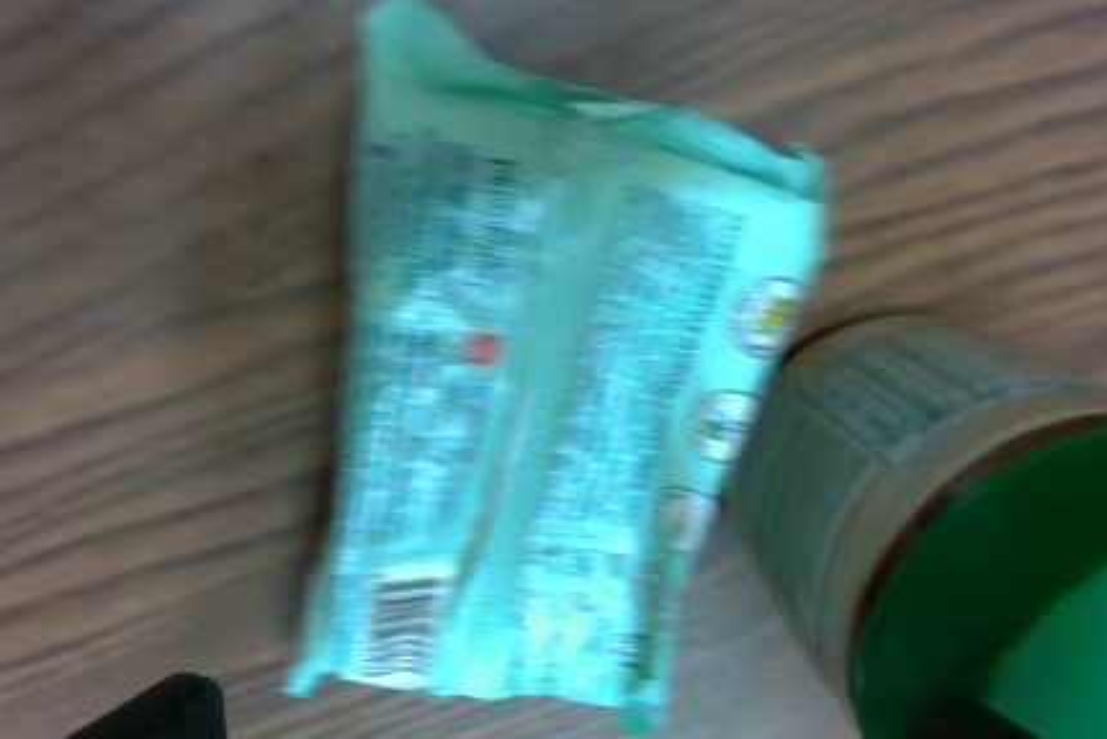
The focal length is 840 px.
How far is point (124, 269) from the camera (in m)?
0.142
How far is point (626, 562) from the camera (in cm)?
15.3
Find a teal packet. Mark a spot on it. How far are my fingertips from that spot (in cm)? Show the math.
Where the fingertips would meet: pixel (568, 722), depth ≈ 9.5 cm
Teal packet: pixel (590, 230), depth ≈ 12.3 cm
Forward = object depth - fingertip depth = 12.3 - 9.5 = 2.8 cm
Right of the fingertips ≈ 0.3 cm
Down from the fingertips ≈ -6.2 cm
Straight-line distance = √(forward² + right² + down²) = √(2.8² + 0.3² + (-6.2)²) = 6.8 cm
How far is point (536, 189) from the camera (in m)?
0.120
